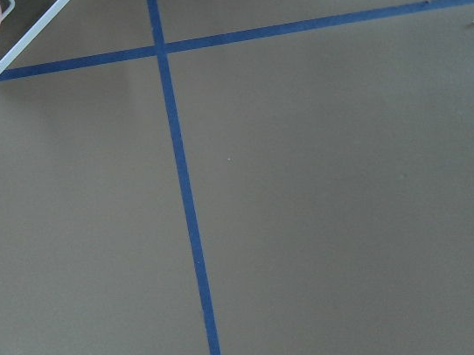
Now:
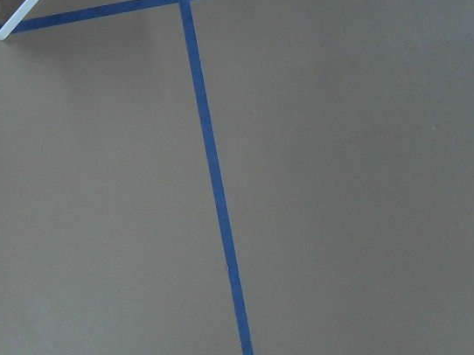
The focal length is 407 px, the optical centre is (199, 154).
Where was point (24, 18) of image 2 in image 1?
[8, 68]
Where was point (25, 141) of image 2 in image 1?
[5, 186]
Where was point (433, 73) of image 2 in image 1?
[397, 124]
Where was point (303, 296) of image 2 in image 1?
[277, 341]
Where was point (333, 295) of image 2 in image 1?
[306, 340]
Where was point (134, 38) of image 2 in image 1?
[113, 88]
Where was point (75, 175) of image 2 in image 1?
[53, 220]
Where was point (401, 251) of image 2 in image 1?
[372, 295]
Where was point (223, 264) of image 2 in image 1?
[198, 309]
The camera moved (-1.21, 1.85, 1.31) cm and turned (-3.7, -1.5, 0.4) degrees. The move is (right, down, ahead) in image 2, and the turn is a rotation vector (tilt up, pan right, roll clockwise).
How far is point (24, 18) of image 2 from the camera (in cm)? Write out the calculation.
In image 1: (8, 68)
Lens distortion: small
Corrected for the turn = (8, 68) rotated by (3.7, 1.5, -0.4) degrees = (17, 43)
Parallax in y = 43 − 18 = 25 px
Pixels from centre = 43 − 154 = -111 px
Depth = (focal length × move down − pixels from centre × move ahead) / parallax = (407 × 1.85 − (-111) × 1.31) / 25 = (752.95 − (-145.41)) / 25 = 898.36 / 25 = 35.9 cm
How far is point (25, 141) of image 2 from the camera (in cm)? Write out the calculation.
In image 1: (5, 186)
Lens distortion: small
Corrected for the turn = (5, 186) rotated by (3.7, 1.5, -0.4) degrees = (19, 161)
Parallax in y = 161 − 141 = 20 px
Pixels from centre = 161 − 154 = 7 px
Depth = (focal length × move down − pixels from centre × move ahead) / parallax = (407 × 1.85 − 7 × 1.31) / 20 = (752.95 − 9.17) / 20 = 743.78 / 20 = 37.2 cm
